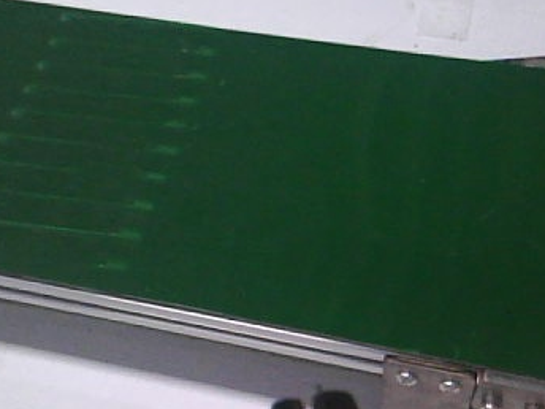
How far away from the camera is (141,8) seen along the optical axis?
0.50 meters

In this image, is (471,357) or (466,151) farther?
(466,151)

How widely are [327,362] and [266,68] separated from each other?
141 mm

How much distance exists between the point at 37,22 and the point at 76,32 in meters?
0.02

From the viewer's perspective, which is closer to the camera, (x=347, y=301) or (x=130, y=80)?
(x=347, y=301)

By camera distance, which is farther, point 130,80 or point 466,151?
point 130,80

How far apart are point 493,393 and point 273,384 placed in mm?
113

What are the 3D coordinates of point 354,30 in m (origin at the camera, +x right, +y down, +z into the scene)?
(0.049, -0.104, 0.474)

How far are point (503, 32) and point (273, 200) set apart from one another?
8.72 inches

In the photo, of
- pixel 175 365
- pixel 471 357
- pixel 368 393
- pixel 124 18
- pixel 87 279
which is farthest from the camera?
pixel 124 18

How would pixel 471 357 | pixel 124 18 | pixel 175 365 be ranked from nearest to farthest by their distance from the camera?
pixel 471 357, pixel 175 365, pixel 124 18

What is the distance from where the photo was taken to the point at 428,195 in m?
0.31

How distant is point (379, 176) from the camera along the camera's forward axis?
31.9 cm

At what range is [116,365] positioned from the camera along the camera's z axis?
36.3cm

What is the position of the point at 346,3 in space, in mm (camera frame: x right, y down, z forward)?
(46, -123, 488)

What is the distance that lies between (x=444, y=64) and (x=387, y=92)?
30mm

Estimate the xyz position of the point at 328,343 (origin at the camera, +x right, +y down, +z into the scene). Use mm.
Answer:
(21, 51, 282)

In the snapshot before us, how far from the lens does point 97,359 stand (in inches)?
14.38

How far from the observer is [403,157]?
32.3 cm

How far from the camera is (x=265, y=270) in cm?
29.8

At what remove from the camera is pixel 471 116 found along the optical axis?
1.089 feet

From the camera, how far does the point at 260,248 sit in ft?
1.00

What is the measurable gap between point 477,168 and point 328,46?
0.308 ft
